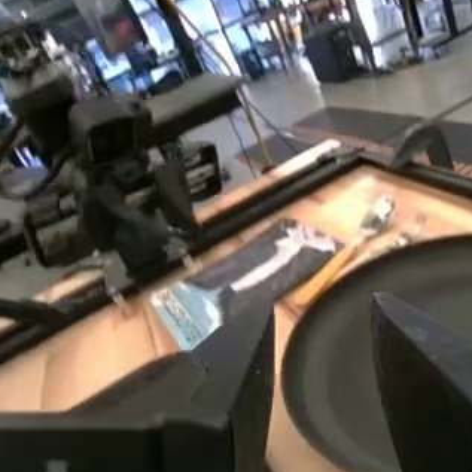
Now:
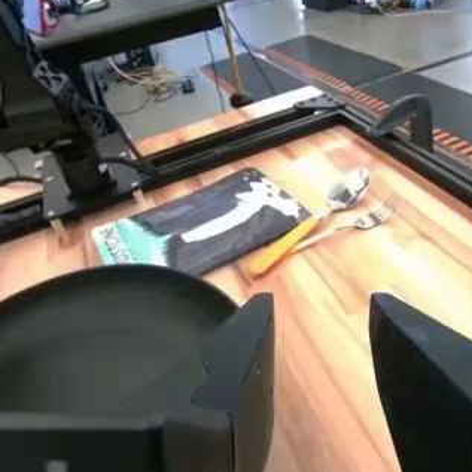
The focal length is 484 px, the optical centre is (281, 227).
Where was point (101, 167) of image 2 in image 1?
[151, 242]
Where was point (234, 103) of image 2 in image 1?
[264, 172]
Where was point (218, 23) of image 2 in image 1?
[237, 104]
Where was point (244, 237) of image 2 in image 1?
[288, 276]
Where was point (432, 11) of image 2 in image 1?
[441, 60]
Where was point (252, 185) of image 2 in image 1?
[289, 232]
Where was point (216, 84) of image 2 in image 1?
[249, 166]
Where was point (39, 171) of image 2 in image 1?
[98, 259]
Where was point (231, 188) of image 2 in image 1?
[270, 238]
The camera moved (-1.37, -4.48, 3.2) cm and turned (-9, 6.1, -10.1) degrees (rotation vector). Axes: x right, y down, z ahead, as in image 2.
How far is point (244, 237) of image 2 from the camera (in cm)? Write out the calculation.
Same point in image 1: (288, 276)
Lens distortion: small
Without the rotation = (288, 276) rotated by (9, -6.1, 10.1) degrees = (235, 196)
Parallax in y = 196 - 237 = -41 px
Pixels from centre = 196 - 227 = -31 px
Depth = (focal length * move down - pixels from centre * move ahead) / parallax = (484 * (-4.48) - (-31) * 3.2) / (-41) = (-2168.32 - (-99.2)) / (-41) = -2069.12 / (-41) = 50.5 cm
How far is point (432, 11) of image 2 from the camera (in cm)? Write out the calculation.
Same point in image 1: (441, 60)
Lens distortion: small
Without the rotation = (441, 60) rotated by (9, -6.1, 10.1) degrees = (428, 5)
Parallax in y = 5 - 11 = -6 px, too small to triangulate
Depth: about 393.1 cm
